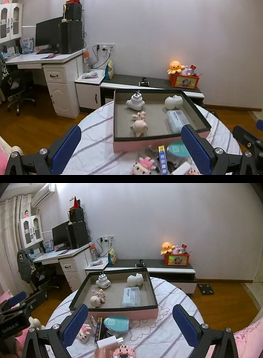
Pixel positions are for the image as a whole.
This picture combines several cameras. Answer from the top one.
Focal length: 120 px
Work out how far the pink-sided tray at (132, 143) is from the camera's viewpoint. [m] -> 0.266 metres
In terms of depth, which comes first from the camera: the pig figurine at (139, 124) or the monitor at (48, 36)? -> the pig figurine
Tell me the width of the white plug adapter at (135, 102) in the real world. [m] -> 0.057 metres
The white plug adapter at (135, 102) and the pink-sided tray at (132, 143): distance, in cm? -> 17.8 centimetres
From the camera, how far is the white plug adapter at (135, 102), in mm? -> 421 millimetres
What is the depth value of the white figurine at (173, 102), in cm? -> 42.5 centimetres
